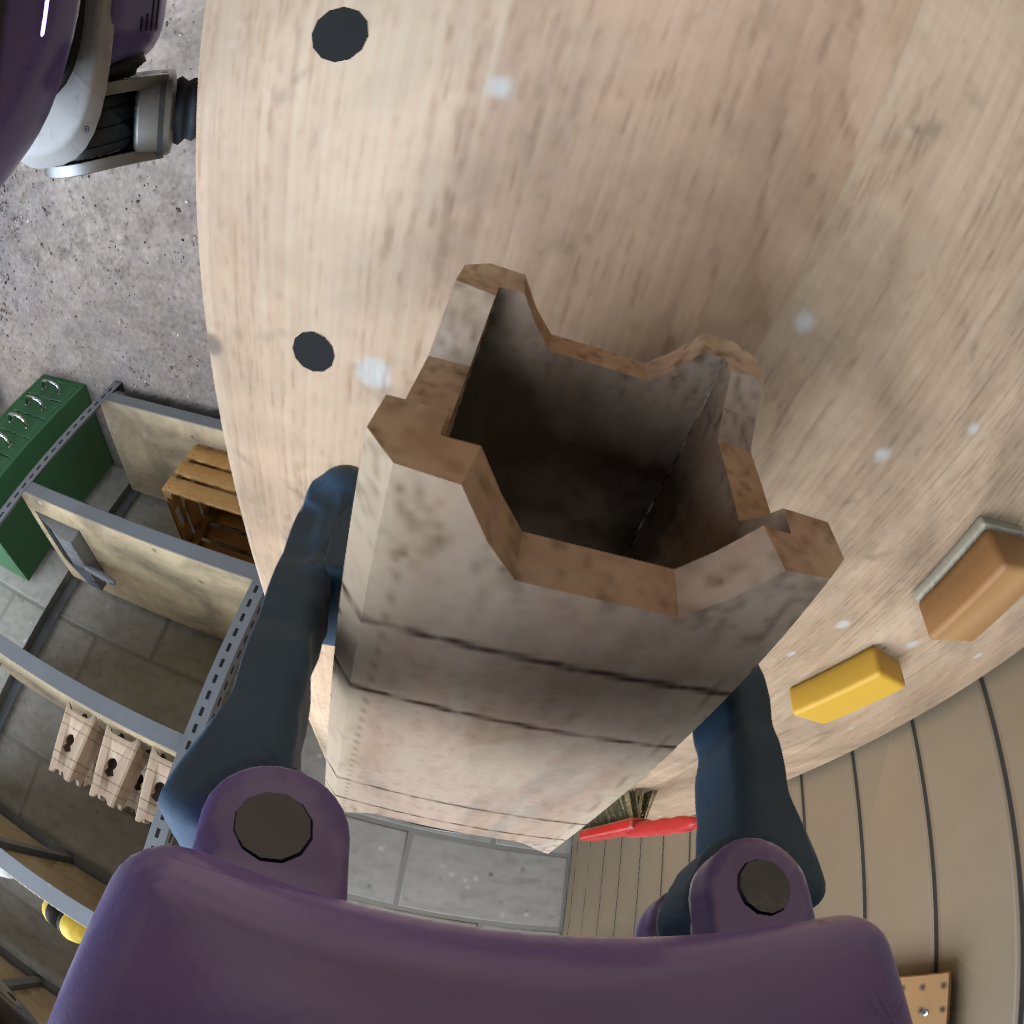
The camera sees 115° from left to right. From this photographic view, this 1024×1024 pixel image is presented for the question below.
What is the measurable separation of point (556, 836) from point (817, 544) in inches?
5.44

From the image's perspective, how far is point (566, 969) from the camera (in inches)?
1.23

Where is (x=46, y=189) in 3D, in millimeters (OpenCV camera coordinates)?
(-1337, -926, 811)

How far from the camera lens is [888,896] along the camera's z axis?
0.316 meters

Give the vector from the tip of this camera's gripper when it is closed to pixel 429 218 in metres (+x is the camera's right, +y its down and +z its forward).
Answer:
(-0.031, -0.107, 0.008)

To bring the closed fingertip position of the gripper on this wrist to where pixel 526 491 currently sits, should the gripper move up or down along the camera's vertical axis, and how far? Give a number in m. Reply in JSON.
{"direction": "up", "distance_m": 0.019}

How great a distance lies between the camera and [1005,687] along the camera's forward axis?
292 millimetres

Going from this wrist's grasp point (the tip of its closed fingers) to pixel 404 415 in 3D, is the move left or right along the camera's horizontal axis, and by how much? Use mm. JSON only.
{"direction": "left", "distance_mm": 17}

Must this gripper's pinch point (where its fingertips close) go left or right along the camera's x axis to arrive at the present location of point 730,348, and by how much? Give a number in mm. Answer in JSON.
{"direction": "right", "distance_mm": 42}

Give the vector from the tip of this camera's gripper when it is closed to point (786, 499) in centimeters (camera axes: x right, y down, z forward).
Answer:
(11.9, -1.9, 7.2)

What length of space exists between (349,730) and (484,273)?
0.100 meters

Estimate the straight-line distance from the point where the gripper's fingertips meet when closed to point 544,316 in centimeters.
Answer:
8.5

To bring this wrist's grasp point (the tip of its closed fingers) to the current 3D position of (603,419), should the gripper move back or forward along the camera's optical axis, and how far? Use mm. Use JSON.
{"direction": "back", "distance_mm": 21}

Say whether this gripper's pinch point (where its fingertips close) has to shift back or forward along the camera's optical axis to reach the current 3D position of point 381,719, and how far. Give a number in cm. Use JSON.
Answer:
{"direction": "back", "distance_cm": 4.1}

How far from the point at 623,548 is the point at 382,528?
10.5 centimetres

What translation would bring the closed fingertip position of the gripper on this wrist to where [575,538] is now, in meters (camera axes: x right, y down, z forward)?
(0.014, -0.006, 0.015)

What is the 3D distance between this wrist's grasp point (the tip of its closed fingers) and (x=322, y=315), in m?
0.121

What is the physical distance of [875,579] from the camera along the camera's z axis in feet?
0.778

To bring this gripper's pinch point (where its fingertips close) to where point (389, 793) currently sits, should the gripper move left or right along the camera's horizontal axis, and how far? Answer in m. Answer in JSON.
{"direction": "left", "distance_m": 0.040}

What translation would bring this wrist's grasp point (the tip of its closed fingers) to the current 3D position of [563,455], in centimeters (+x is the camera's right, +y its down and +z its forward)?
(0.8, -2.7, -1.0)
